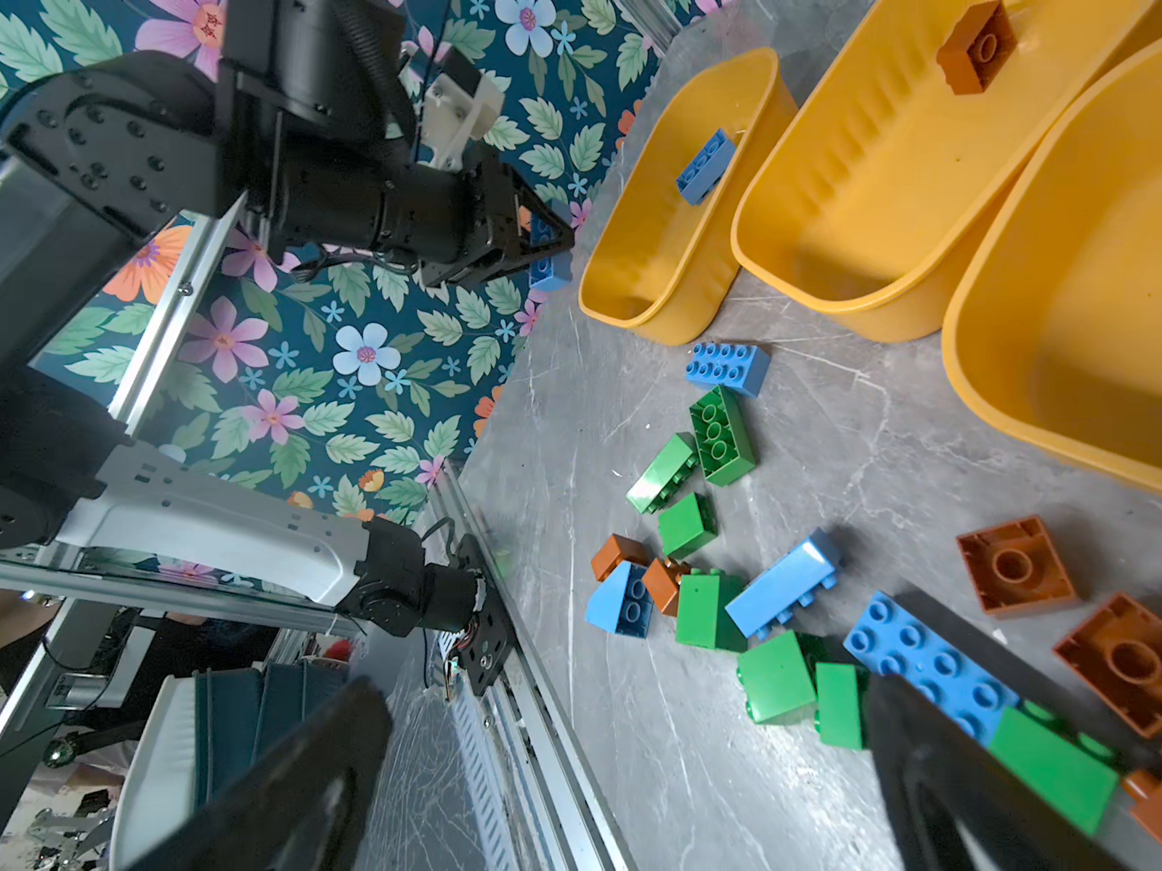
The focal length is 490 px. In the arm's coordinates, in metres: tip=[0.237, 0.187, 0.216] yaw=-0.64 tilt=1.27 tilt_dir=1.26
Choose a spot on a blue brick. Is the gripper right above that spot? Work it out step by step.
Blue brick: pixel (805, 570)
Going straight down, the gripper lands at: (967, 759)
Error right in the image ≈ -0.036 m
Error up in the image ≈ 0.080 m
Image right, in the arm's axes = (cos(yaw), sin(yaw)) = (cos(-0.64), sin(-0.64)) = (0.802, -0.597)
Image up, in the arm's axes = (-sin(yaw), cos(yaw)) = (0.597, 0.802)
Move = error right × image right + error up × image up = -0.036 × (0.802, -0.597) + 0.080 × (0.597, 0.802) = (0.019, 0.086) m
Goal = tip + move = (0.237, 0.187) + (0.019, 0.086) = (0.256, 0.273) m
Distance to move = √(0.019² + 0.086²) = 0.088 m
Lined up (within 0.02 m)? 0.088 ≥ 0.02, so no
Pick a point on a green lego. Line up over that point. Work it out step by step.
Green lego: pixel (1071, 775)
Going straight down, the gripper lands at: (967, 759)
Error right in the image ≈ 0.037 m
Error up in the image ≈ -0.008 m
Image right, in the arm's axes = (cos(yaw), sin(yaw)) = (cos(-0.64), sin(-0.64)) = (0.802, -0.597)
Image up, in the arm's axes = (-sin(yaw), cos(yaw)) = (0.597, 0.802)
Move = error right × image right + error up × image up = 0.037 × (0.802, -0.597) + (-0.008) × (0.597, 0.802) = (0.025, -0.029) m
Goal = tip + move = (0.237, 0.187) + (0.025, -0.029) = (0.262, 0.158) m
Distance to move = √(0.025² + (-0.029)²) = 0.038 m
Lined up before the move (within 0.02 m)? 0.038 ≥ 0.02, so no
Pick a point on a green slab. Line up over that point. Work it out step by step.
Green slab: pixel (708, 630)
Going straight down, the gripper lands at: (967, 759)
Error right in the image ≈ -0.103 m
Error up in the image ≈ 0.066 m
Image right, in the arm's axes = (cos(yaw), sin(yaw)) = (cos(-0.64), sin(-0.64)) = (0.802, -0.597)
Image up, in the arm's axes = (-sin(yaw), cos(yaw)) = (0.597, 0.802)
Move = error right × image right + error up × image up = -0.103 × (0.802, -0.597) + 0.066 × (0.597, 0.802) = (-0.043, 0.114) m
Goal = tip + move = (0.237, 0.187) + (-0.043, 0.114) = (0.194, 0.301) m
Distance to move = √((-0.043)² + 0.114²) = 0.122 m
Lined up before the move (within 0.02 m)? 0.122 ≥ 0.02, so no
